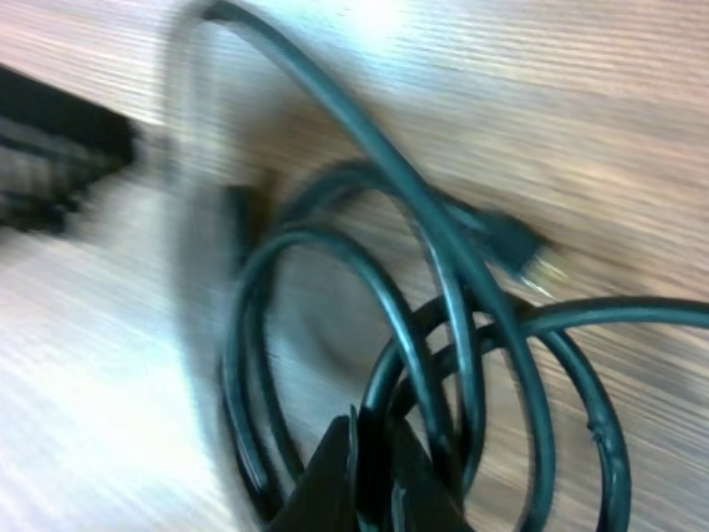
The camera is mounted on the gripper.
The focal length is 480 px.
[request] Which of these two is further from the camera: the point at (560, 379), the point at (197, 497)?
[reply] It would be the point at (197, 497).
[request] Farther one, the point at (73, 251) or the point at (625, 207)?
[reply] It would be the point at (73, 251).
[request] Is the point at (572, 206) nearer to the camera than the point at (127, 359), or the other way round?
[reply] The point at (572, 206), it seems.
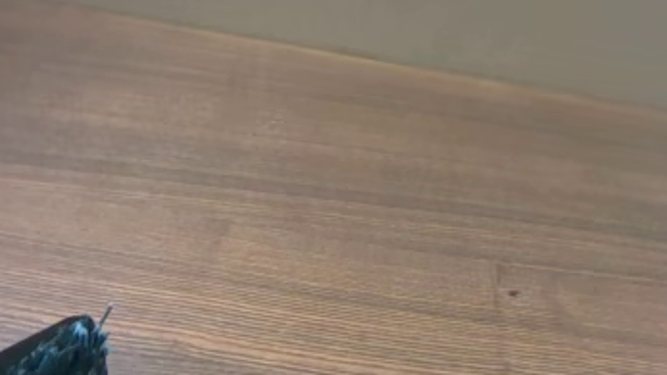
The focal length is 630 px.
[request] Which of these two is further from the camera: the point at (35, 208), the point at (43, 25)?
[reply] It would be the point at (43, 25).
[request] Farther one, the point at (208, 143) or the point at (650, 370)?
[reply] It would be the point at (208, 143).
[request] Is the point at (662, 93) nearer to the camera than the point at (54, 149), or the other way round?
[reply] The point at (54, 149), it seems.
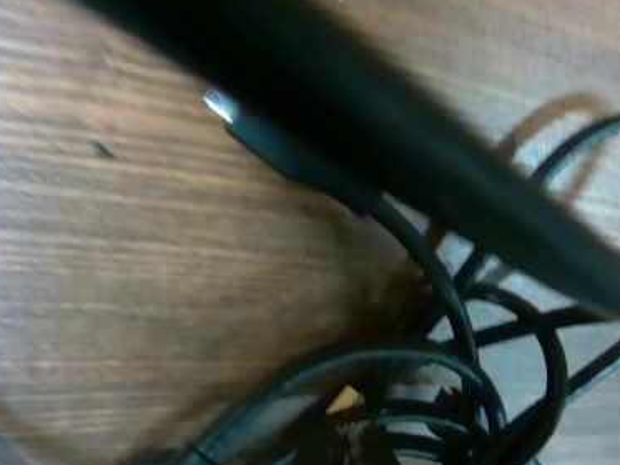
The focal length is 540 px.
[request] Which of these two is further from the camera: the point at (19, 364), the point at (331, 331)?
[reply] It would be the point at (331, 331).
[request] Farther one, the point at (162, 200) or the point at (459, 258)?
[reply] It would be the point at (459, 258).
